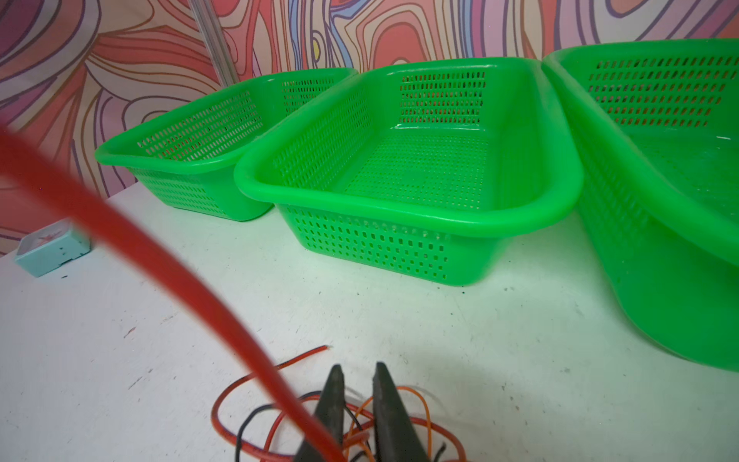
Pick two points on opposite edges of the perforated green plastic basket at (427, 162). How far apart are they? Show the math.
Physical size ~ 28.3 cm
Edges: (308, 248), (550, 86)
Size in the image = sqrt((550 - 308)**2 + (248 - 86)**2) = 291 px
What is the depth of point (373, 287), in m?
0.235
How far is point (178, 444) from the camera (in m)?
0.169
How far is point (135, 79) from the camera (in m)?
0.514
